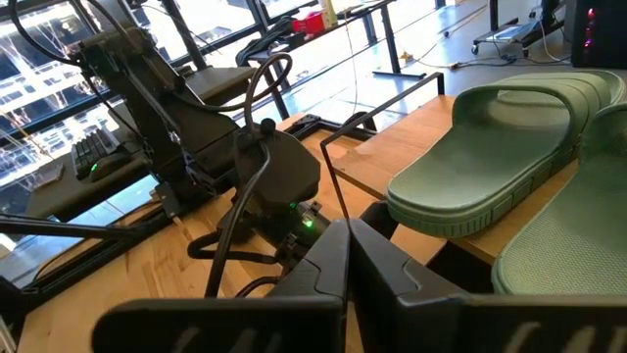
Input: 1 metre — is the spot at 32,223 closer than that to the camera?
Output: Yep
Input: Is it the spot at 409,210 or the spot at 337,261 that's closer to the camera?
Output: The spot at 337,261
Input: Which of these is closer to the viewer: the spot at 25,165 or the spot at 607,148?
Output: The spot at 607,148
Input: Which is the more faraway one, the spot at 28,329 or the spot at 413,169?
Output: The spot at 28,329
